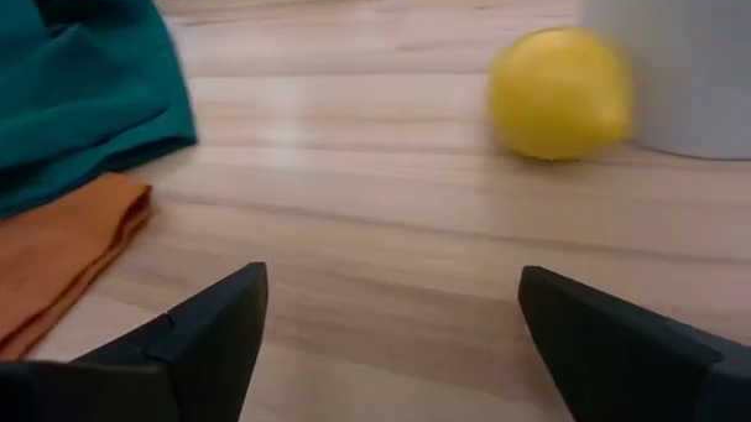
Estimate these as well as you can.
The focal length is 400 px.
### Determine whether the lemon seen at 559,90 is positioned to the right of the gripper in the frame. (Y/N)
Y

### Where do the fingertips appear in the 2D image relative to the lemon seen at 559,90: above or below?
Below

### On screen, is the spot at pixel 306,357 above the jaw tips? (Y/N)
N

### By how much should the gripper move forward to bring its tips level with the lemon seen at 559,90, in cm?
About 3.7 centimetres

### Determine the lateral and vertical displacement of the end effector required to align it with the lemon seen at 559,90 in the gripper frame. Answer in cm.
Right 5.5 centimetres; up 4.8 centimetres

